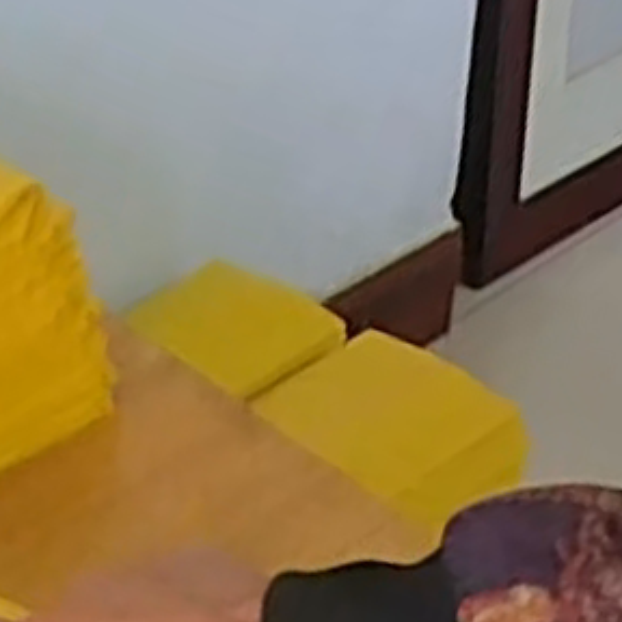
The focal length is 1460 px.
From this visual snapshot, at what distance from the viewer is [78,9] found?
4.335ft

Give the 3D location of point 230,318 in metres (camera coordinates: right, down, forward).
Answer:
(-0.060, 0.006, 1.079)

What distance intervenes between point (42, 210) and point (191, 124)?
802 millimetres

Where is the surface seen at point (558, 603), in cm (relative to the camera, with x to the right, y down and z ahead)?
(5.0, 5.9, 29.8)

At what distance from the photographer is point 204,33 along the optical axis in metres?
1.335

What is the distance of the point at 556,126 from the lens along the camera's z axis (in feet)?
5.060

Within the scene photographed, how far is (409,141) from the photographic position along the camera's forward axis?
4.576 feet

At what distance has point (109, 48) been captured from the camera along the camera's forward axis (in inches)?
52.30

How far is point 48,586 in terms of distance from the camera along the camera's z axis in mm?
543

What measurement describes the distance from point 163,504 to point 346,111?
84.1 cm

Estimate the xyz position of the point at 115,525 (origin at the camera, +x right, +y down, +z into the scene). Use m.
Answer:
(-0.077, 0.085, 0.571)

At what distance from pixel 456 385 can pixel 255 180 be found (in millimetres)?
500

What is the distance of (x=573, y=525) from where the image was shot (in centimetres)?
32.2

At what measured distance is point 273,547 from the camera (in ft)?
1.853

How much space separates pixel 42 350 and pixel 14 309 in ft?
0.080

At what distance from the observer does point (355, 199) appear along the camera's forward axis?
55.25 inches
